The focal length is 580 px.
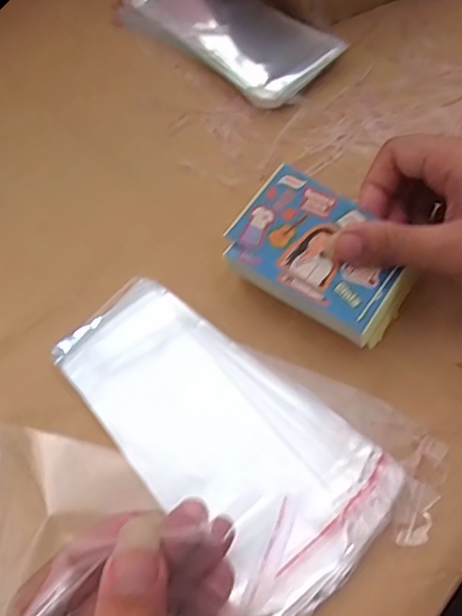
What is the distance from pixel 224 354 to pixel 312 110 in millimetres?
200

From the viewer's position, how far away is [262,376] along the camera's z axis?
330 mm

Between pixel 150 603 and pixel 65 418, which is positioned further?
pixel 65 418

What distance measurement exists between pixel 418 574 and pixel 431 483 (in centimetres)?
4.3

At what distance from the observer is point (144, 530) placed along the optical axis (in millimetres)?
204

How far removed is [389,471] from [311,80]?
287 millimetres

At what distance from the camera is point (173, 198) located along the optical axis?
0.395m

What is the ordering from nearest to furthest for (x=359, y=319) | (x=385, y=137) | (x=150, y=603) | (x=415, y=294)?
(x=150, y=603) < (x=359, y=319) < (x=415, y=294) < (x=385, y=137)

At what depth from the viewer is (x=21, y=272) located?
1.214 feet

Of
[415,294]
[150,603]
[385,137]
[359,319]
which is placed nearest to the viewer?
[150,603]

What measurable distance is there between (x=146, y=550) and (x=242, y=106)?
1.073 feet

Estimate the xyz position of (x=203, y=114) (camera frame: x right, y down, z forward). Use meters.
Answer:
(-0.020, -0.143, 0.424)

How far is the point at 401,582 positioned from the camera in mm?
278

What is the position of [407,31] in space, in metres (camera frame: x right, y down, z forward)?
(0.141, -0.222, 0.460)

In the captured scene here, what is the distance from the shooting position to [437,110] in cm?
41.3

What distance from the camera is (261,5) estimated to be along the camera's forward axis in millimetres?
464

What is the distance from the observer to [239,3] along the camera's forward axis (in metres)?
0.472

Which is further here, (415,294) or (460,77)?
(460,77)

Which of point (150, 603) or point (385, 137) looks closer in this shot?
point (150, 603)

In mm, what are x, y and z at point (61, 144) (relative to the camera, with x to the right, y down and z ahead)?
(-124, -119, 420)

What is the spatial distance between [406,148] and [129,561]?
24.9 centimetres

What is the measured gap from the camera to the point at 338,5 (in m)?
0.449

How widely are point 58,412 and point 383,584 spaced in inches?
7.44
